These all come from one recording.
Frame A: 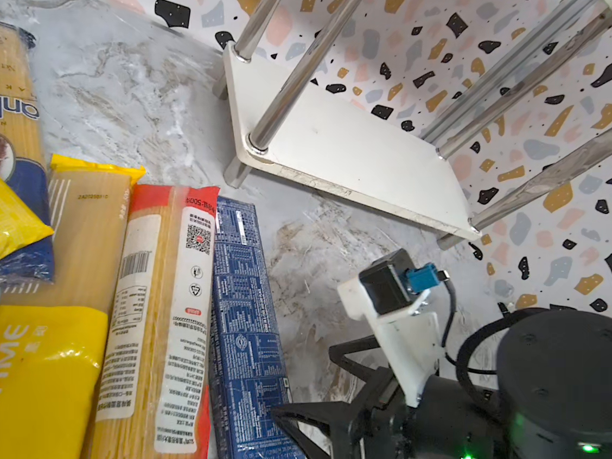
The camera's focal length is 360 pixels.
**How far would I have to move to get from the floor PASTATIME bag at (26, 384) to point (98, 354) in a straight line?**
4.9 cm

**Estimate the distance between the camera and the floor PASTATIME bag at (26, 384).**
20.3 cm

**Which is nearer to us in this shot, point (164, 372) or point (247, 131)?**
point (164, 372)

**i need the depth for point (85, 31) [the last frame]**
45.2 cm

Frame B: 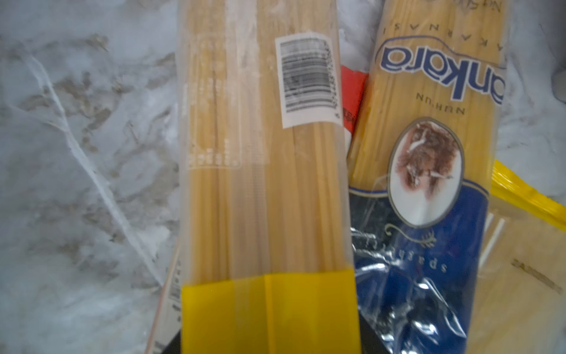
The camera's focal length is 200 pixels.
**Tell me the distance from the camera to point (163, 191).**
12.6 cm

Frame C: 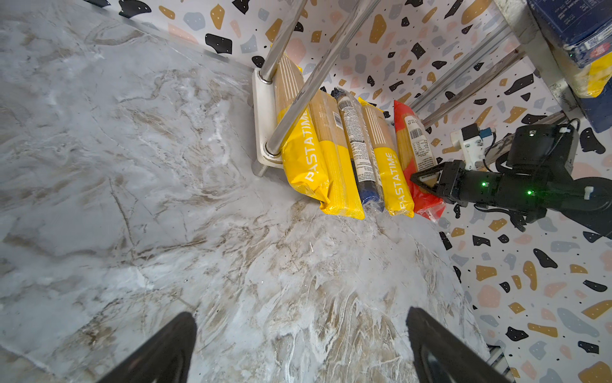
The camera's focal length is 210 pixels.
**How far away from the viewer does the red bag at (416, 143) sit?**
50.6 cm

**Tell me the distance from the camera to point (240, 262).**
31.6 cm

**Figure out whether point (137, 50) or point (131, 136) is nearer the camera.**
point (131, 136)

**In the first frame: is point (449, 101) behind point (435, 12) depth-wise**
yes

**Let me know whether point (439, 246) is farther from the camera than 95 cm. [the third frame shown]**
no

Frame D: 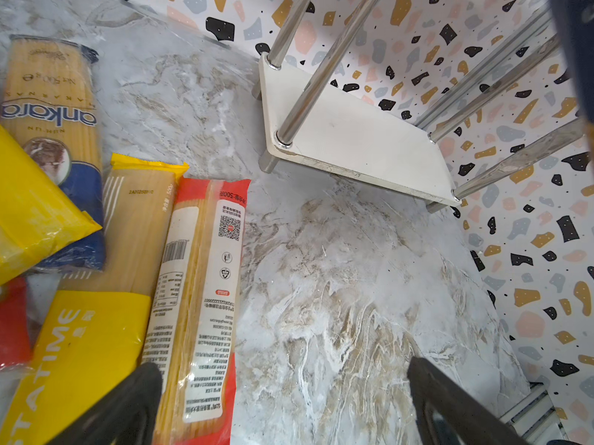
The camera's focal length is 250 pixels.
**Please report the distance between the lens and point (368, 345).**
37.4 cm

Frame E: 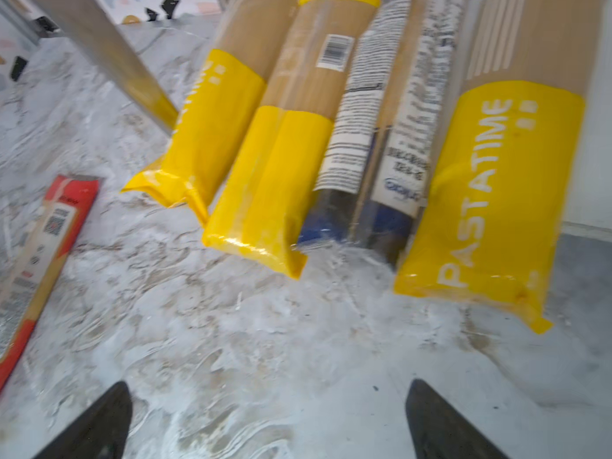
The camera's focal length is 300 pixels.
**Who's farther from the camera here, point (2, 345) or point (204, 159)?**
point (2, 345)

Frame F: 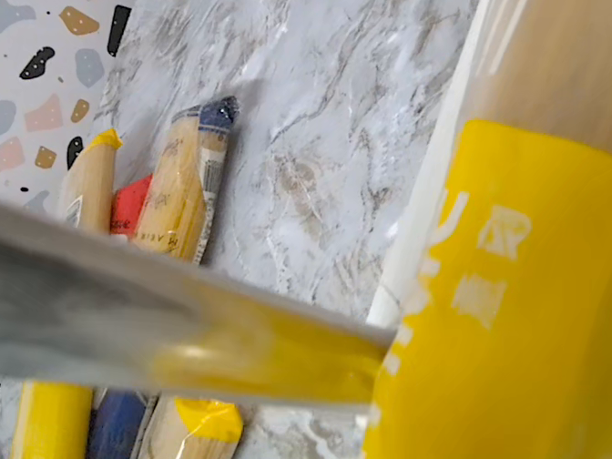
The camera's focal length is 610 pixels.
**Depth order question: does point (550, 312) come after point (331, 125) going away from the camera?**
no

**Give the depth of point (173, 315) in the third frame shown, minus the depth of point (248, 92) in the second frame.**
17.3 cm

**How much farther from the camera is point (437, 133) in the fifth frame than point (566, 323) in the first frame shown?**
5.3 cm

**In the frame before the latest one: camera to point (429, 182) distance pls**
23.1 cm

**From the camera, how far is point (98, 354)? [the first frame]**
24.2 cm

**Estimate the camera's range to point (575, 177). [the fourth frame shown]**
58.6 cm

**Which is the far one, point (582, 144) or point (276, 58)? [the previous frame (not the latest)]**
point (276, 58)

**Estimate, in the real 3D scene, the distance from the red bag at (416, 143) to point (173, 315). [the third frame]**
55.2 cm

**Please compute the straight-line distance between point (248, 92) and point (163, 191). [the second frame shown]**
8.6 cm

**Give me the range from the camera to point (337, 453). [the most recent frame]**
28.6 cm

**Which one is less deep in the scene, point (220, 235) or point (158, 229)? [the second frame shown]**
point (220, 235)

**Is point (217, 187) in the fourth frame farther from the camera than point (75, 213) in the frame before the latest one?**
no

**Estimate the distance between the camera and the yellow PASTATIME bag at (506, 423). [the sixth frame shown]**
11.6 cm

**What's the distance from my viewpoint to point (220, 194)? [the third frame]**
34.1 cm

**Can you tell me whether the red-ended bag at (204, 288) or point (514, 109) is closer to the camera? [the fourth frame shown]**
the red-ended bag at (204, 288)

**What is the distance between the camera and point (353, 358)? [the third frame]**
35.0 cm

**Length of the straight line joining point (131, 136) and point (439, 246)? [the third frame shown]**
75.3 cm

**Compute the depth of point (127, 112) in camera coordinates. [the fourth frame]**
32.9 cm

